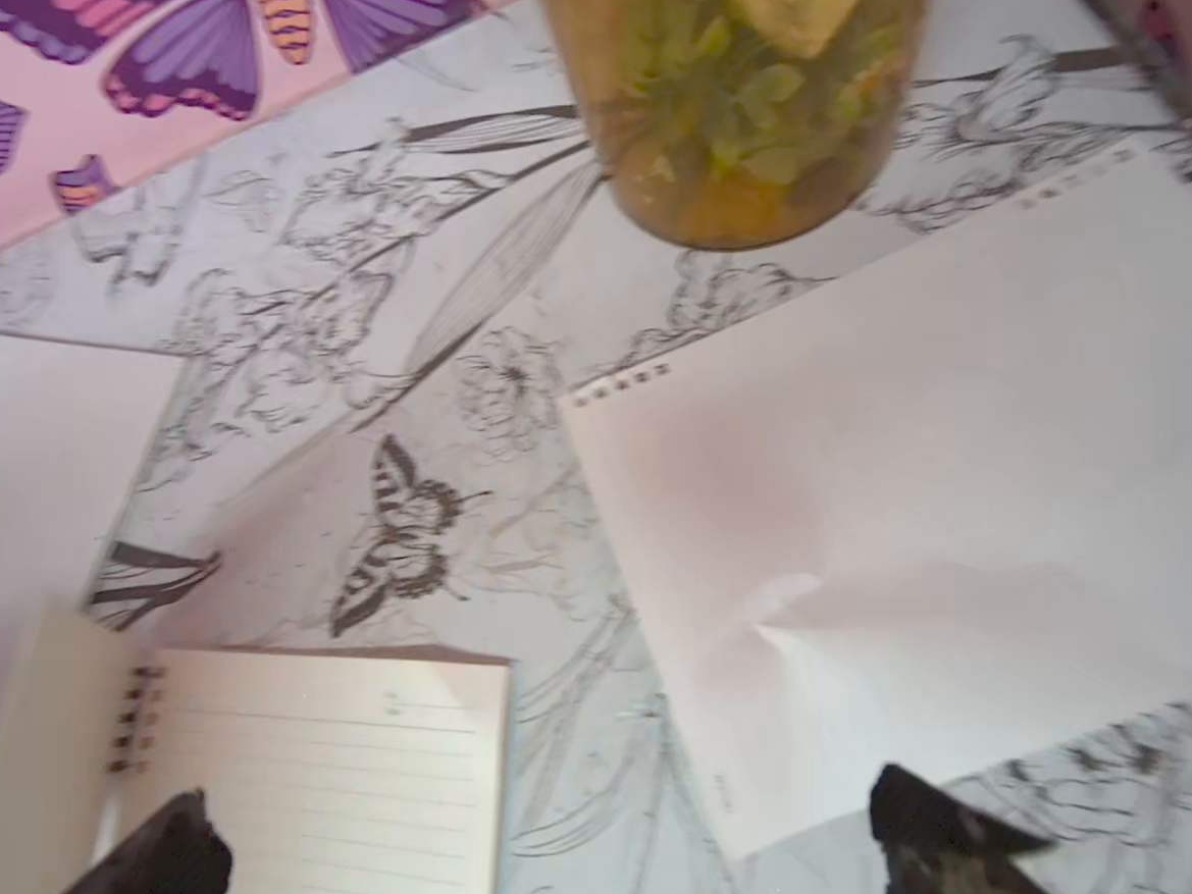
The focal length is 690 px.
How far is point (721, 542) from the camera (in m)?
0.276
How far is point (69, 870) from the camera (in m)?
0.296
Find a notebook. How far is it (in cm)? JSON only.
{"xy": [1042, 478], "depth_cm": 24.9}
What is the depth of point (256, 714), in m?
0.312
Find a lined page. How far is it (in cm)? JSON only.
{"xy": [342, 758], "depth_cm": 29.3}
